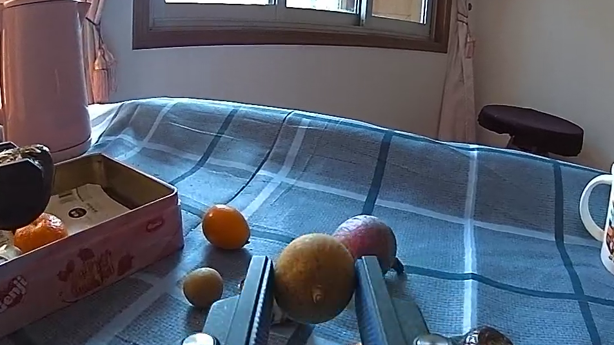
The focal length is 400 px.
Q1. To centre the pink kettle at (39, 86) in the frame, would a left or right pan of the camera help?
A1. left

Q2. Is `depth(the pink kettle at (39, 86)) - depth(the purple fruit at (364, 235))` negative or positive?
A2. positive

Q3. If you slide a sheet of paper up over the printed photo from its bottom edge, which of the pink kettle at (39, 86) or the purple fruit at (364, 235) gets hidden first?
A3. the purple fruit

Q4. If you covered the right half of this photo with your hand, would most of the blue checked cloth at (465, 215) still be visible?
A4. no

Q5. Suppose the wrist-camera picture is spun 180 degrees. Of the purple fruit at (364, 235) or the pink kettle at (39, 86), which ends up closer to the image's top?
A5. the purple fruit

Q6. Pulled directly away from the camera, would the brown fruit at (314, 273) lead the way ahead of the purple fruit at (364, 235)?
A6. no

